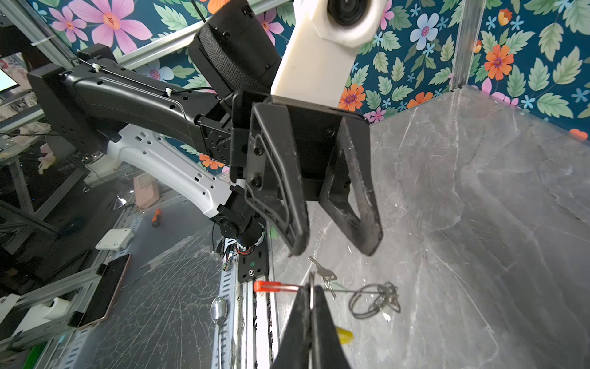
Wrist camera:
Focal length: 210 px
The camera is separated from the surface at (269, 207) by 4.9 inches.
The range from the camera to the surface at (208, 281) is 18.9 inches.
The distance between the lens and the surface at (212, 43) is 6.9 inches.
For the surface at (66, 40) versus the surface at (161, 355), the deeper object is the surface at (66, 40).
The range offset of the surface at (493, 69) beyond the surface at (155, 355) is 7.8 inches.
